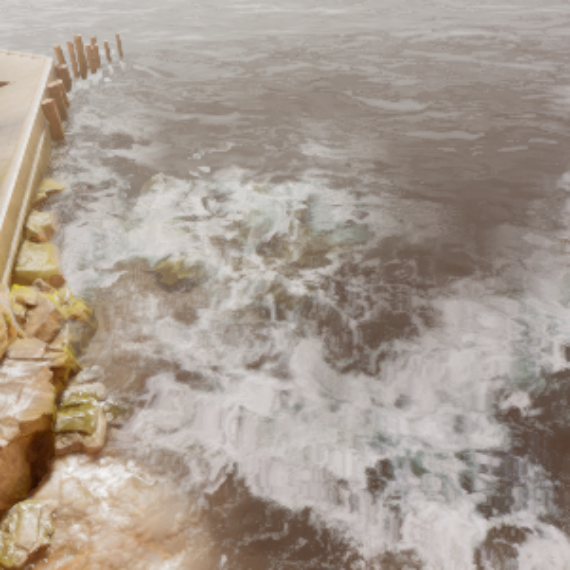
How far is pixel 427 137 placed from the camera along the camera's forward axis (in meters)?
19.7

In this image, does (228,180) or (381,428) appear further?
(228,180)

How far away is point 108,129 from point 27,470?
15.8 m

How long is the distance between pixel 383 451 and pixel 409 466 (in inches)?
18.7

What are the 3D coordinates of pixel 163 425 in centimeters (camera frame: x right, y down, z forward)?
(-218, 242, 1091)

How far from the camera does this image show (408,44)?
87.4 feet

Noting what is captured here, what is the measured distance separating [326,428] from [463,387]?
8.66ft

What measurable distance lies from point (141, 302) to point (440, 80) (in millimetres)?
15783

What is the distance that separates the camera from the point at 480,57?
24.6 meters

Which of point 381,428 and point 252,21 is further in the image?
point 252,21

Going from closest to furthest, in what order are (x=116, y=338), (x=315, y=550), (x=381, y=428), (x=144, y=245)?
(x=315, y=550), (x=381, y=428), (x=116, y=338), (x=144, y=245)

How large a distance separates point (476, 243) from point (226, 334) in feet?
22.0

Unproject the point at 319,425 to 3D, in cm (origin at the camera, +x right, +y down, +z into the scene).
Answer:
(54, 239, 1113)

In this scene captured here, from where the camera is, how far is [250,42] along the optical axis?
2895 centimetres

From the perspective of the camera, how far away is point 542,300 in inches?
525

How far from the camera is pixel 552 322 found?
12.8 m

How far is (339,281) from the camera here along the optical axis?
13730mm

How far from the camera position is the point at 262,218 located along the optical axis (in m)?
15.8

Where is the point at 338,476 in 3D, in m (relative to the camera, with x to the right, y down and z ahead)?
(0.80, 3.02, 10.38)

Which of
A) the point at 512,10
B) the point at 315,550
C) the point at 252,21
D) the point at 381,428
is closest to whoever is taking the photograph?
the point at 315,550

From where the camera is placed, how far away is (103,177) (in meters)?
19.5

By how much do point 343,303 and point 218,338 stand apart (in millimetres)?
2869

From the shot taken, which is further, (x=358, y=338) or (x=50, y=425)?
(x=358, y=338)
